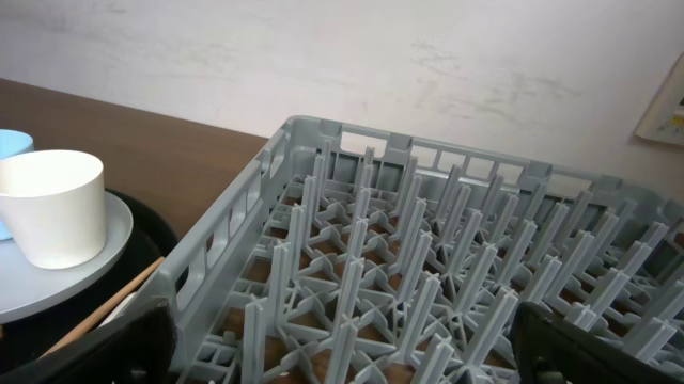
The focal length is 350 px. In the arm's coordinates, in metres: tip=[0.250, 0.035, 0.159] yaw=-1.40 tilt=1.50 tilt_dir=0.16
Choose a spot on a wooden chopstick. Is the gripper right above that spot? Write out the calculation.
Wooden chopstick: pixel (103, 310)
Where the gripper would land: below the picture
Offset right in the picture ≈ -0.163 m
Offset up in the picture ≈ 0.122 m
Picture right, in the arm's axes = (cos(yaw), sin(yaw)) = (cos(-1.40), sin(-1.40)) = (0.170, -0.985)
Picture up, in the arm's axes = (-sin(yaw), cos(yaw)) = (0.985, 0.170)
Move = offset right × picture right + offset up × picture up = -0.163 × (0.170, -0.985) + 0.122 × (0.985, 0.170) = (0.092, 0.181) m
Target = tip + move = (0.250, 0.035) + (0.092, 0.181) = (0.342, 0.216) m
Length of the move = √(0.092² + 0.181²) = 0.203 m
Lined up (within 0.02 m)? 0.203 ≥ 0.02, so no
